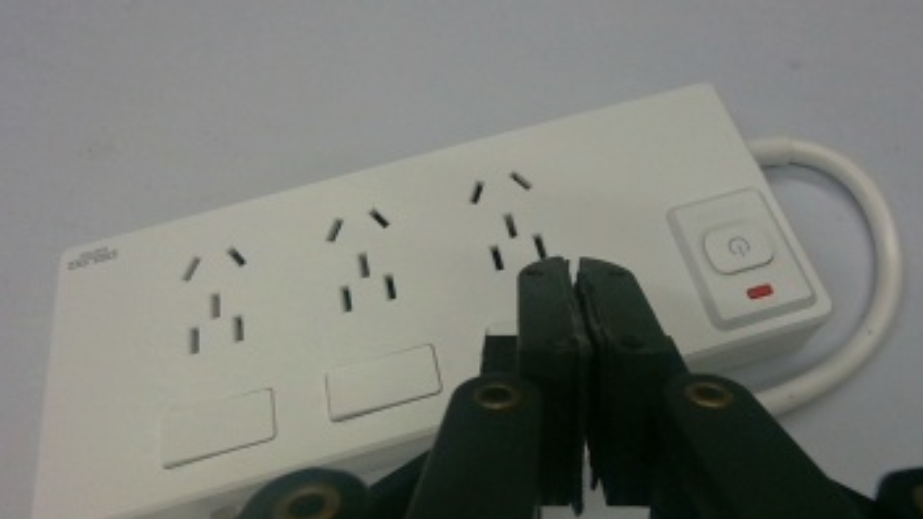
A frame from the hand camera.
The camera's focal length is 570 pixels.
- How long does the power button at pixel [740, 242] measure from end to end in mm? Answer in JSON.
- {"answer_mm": 18}
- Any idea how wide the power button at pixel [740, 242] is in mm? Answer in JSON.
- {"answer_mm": 12}
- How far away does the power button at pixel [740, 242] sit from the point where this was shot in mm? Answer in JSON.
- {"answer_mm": 156}
